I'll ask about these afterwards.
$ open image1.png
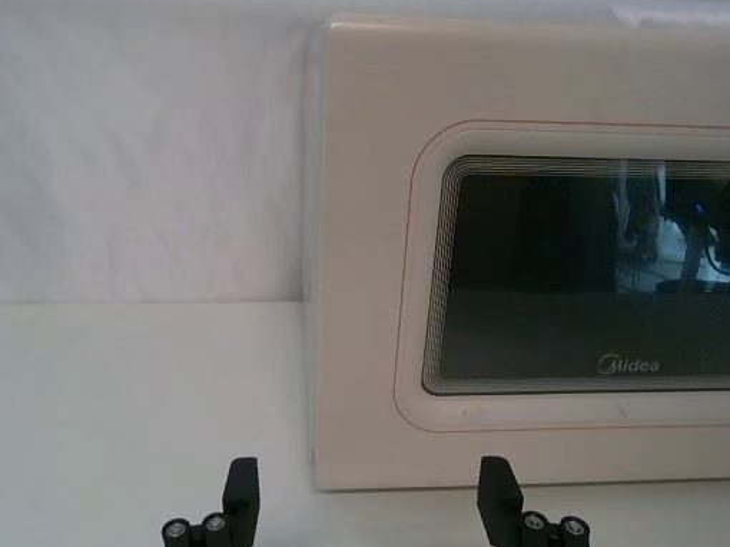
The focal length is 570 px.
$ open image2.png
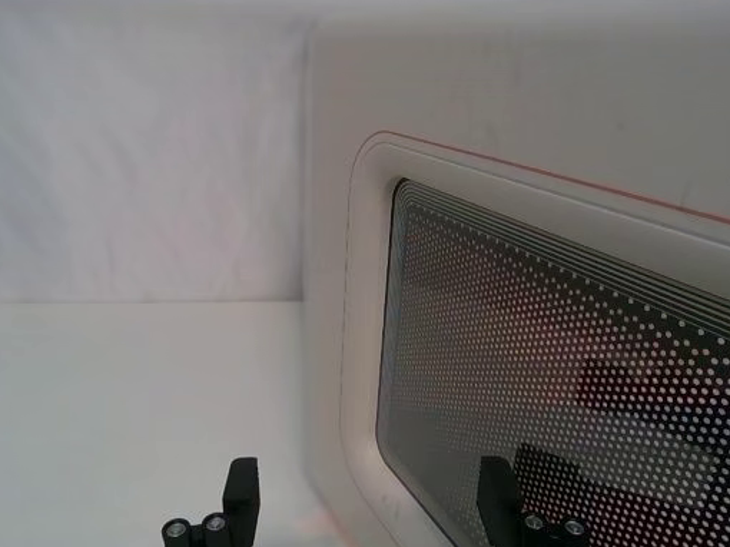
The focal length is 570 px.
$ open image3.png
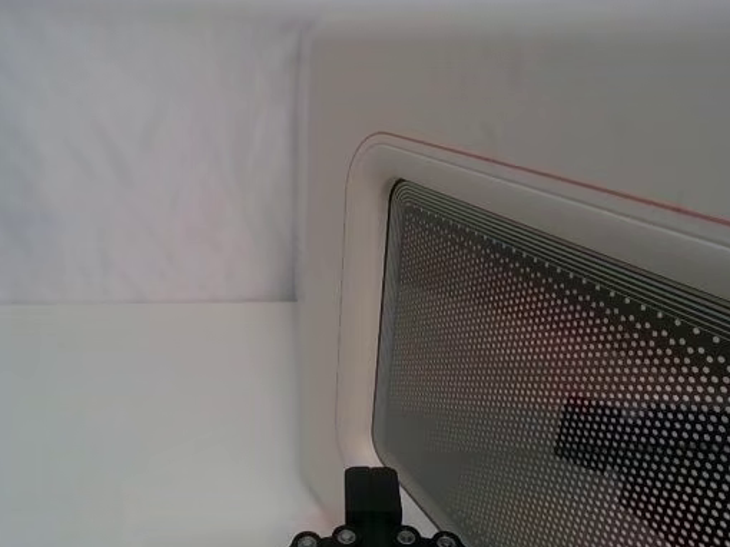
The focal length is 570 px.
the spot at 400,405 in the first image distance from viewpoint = 29.4cm
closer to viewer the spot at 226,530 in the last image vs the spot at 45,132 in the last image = the spot at 226,530 in the last image
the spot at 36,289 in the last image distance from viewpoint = 53.3cm
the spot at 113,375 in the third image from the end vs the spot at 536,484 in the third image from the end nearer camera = the spot at 536,484 in the third image from the end
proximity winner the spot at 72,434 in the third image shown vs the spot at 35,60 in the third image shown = the spot at 72,434 in the third image shown
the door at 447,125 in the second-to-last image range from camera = 17.8cm
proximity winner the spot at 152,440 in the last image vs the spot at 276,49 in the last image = the spot at 152,440 in the last image
